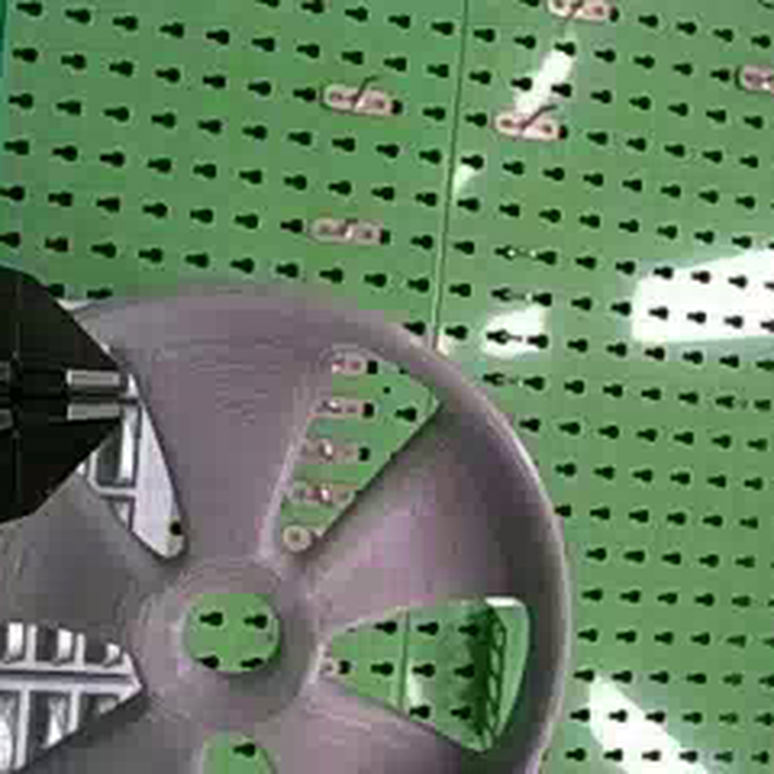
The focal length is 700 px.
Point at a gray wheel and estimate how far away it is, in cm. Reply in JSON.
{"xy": [446, 533], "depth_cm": 32.0}
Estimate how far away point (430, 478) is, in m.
0.317
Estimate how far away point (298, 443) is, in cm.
30.6
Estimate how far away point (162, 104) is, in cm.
76.0
